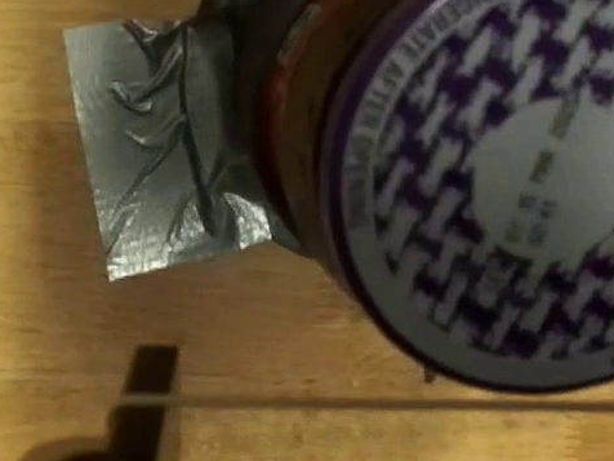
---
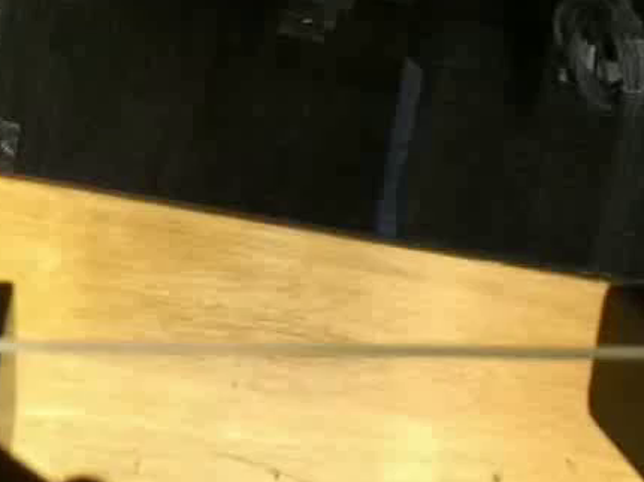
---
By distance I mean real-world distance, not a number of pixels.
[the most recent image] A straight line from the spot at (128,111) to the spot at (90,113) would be 46 millimeters long.
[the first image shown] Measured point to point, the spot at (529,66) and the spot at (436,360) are 43 millimeters apart.
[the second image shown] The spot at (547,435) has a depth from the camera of 454 millimeters.
